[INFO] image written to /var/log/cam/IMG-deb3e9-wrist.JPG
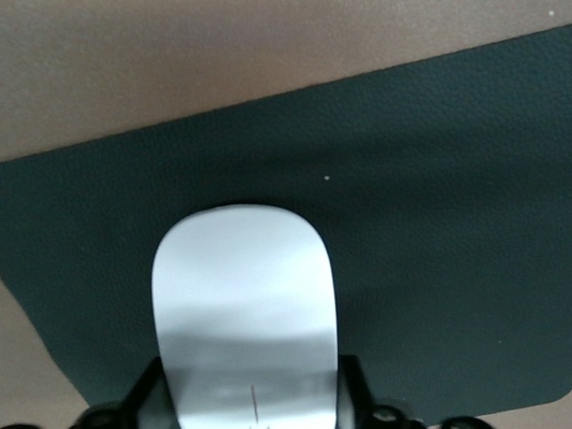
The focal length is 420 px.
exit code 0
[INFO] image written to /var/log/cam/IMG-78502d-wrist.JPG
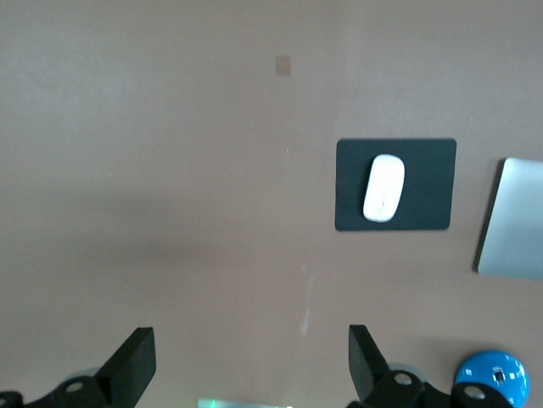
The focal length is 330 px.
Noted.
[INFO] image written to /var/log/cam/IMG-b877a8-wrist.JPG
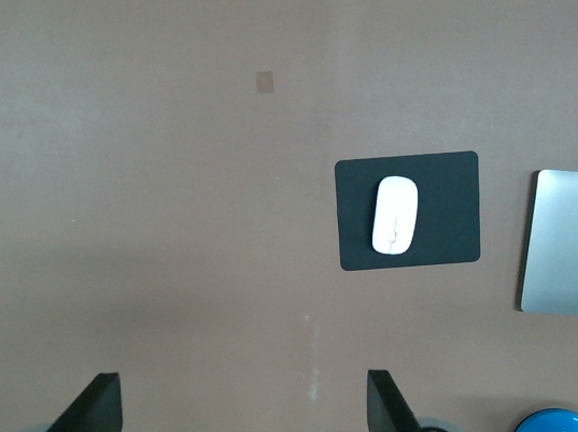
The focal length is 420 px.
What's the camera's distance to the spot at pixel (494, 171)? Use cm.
approximately 61.5 centimeters
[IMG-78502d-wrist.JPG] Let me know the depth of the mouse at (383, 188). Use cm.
approximately 55.5 centimeters
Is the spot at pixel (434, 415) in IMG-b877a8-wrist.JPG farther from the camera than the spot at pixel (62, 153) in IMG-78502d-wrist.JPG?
yes
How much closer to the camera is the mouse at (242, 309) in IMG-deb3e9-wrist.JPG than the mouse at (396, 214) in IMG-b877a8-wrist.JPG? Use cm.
45.9 centimeters
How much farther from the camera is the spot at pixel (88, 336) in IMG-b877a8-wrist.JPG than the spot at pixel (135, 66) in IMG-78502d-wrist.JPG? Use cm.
8.8 centimeters
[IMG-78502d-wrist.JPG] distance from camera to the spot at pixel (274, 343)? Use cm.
approximately 63.1 centimeters
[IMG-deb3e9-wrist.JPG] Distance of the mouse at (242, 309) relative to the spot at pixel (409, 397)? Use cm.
approximately 9.8 centimeters
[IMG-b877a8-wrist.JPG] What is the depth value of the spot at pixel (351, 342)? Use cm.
approximately 63.4 centimeters
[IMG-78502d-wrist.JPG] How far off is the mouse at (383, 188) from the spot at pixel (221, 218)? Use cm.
approximately 28.4 centimeters
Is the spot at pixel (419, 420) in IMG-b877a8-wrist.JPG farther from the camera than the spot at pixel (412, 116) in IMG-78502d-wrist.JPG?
yes
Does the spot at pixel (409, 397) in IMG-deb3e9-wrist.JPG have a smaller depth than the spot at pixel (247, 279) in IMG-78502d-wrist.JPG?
yes
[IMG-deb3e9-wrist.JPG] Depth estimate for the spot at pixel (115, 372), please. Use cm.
approximately 16.9 centimeters
